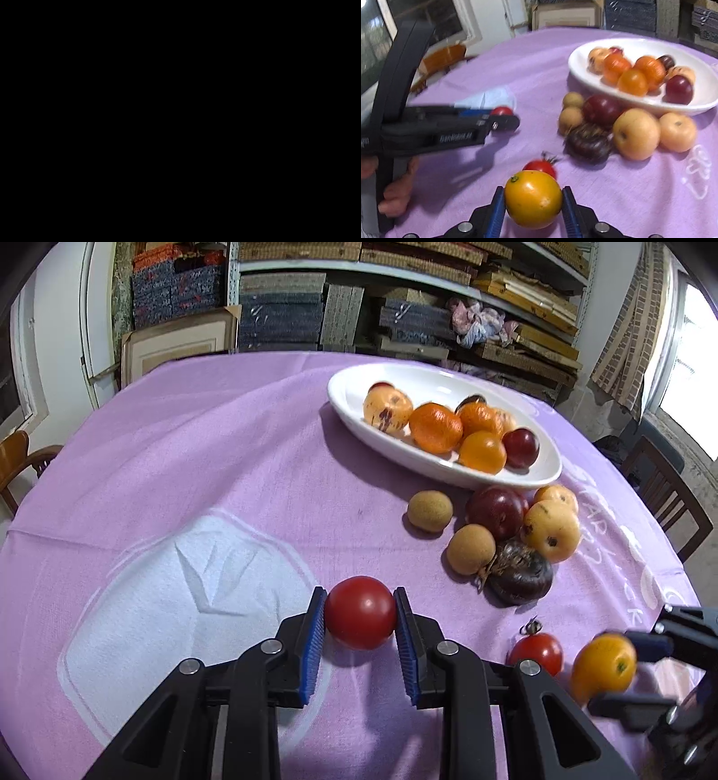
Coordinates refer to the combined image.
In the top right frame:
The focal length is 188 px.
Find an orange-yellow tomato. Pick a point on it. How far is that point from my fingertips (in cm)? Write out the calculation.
Where the fingertips would meet: pixel (534, 197), depth ≈ 12.9 cm
Orange-yellow tomato: pixel (532, 204), depth ≈ 10.5 cm
Forward = object depth − fingertip depth = 10.5 − 12.9 = -2.4 cm
Right of the fingertips ≈ -0.1 cm
Down from the fingertips ≈ -0.3 cm
Distance = √(forward² + right² + down²) = √((-2.4)² + (-0.1)² + (-0.3)²) = 2.4 cm
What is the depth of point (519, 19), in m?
1.38
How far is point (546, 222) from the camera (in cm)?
10.9
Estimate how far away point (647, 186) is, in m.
0.14
